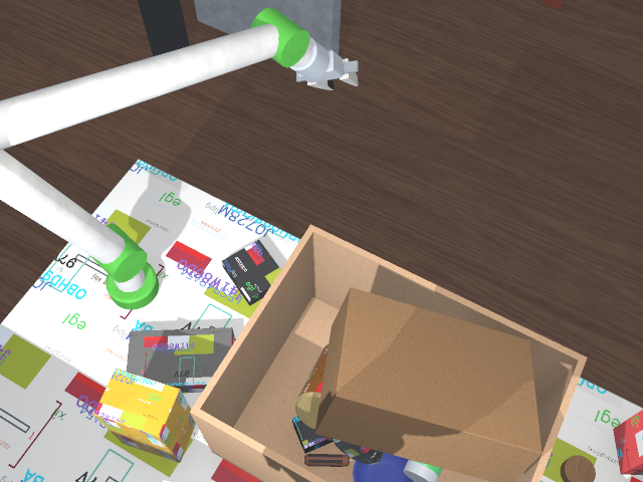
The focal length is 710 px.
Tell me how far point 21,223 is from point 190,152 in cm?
59.8

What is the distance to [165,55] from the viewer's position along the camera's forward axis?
2.882ft

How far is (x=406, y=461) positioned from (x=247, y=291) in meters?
0.36

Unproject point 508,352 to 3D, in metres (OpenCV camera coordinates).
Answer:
(0.234, 0.140, 0.882)

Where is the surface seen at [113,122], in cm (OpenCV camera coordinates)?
(-73.9, -42.2, 250.3)

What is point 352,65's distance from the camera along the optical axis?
3.885ft

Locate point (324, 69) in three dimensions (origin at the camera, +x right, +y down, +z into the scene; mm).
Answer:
(4, -276, 1138)

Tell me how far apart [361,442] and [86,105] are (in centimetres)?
49.5

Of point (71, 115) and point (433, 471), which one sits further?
point (433, 471)

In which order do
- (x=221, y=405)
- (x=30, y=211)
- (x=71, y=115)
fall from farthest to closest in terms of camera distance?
(x=221, y=405) → (x=30, y=211) → (x=71, y=115)

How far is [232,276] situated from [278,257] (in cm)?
9.2

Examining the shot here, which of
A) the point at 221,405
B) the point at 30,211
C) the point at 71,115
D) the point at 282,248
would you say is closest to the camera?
the point at 71,115

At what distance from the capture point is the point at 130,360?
107.2 centimetres

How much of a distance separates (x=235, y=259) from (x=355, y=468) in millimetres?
387

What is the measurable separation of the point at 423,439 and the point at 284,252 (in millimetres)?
488

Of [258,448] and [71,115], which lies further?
[258,448]

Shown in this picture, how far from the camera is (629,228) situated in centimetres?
231.9

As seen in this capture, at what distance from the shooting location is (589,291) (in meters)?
2.21

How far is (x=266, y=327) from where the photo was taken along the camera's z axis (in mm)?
976

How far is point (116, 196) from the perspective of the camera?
1.26 m

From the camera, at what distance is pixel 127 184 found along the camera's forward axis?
1.27 m

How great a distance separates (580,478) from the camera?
1.01 m
